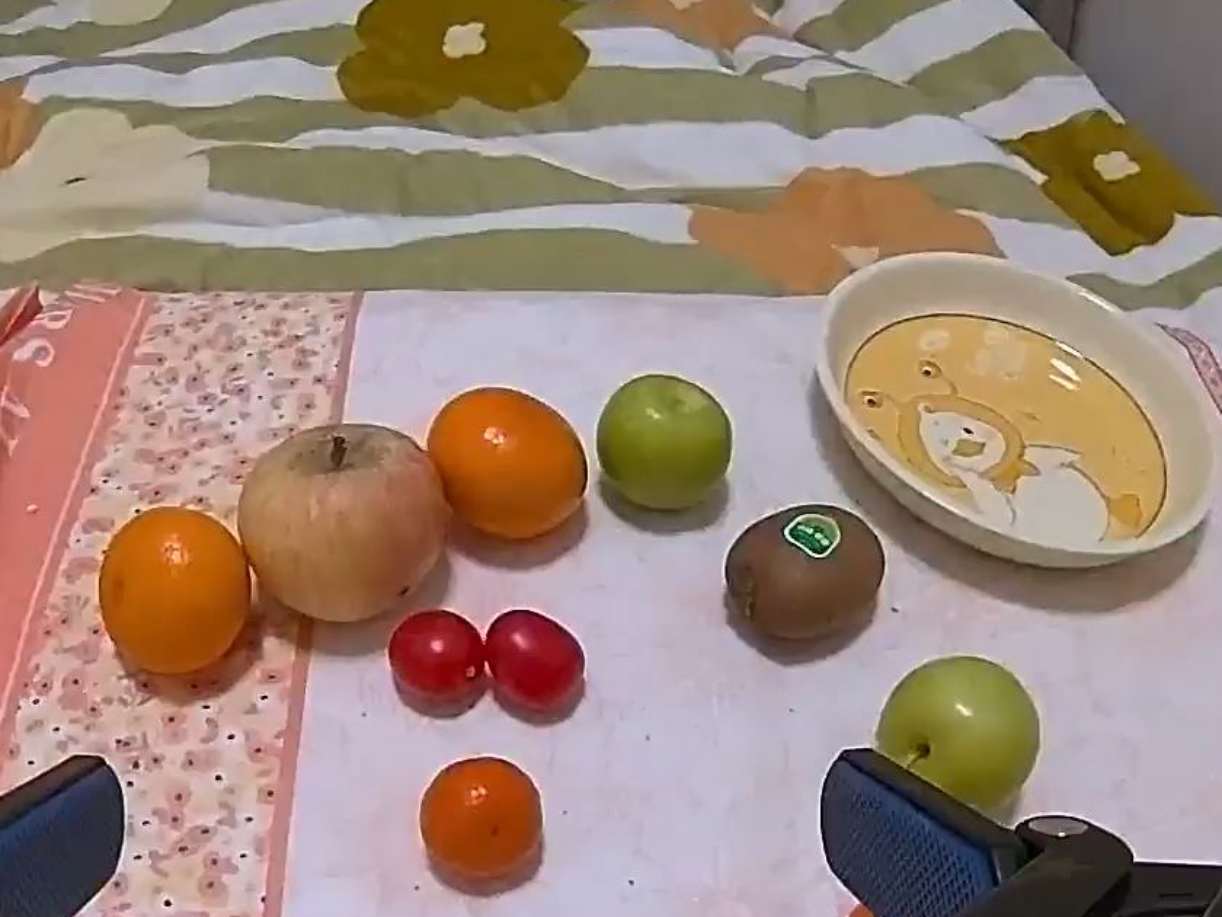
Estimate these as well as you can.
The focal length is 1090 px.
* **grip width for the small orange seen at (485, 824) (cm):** 3.7
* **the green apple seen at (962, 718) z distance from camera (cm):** 31.3
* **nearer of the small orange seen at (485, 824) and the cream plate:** small orange
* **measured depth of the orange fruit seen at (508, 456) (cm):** 39.3
